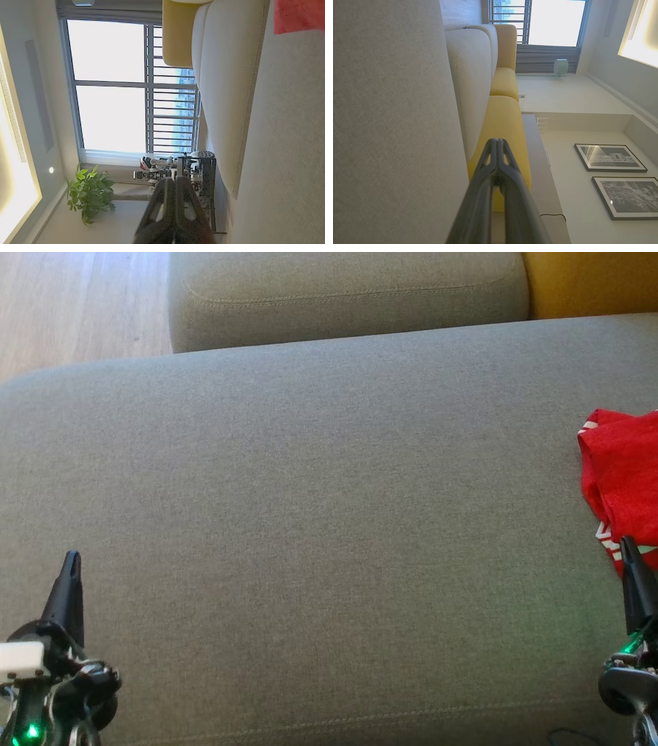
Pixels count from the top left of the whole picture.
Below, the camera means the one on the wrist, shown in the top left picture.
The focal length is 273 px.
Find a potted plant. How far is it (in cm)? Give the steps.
Position in the image: (90, 192)
Opposite edges: (72, 210), (108, 176)
Size in the image = √((108 - 72)² + (210 - 176)²) = 50 px
Real size ≈ 72.5 cm
Depth = focal length · real size / size in the image = 273 · 72.5 / 50 = 395.9 cm
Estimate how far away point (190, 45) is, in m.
2.782
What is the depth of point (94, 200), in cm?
393.7
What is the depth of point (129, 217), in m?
3.873
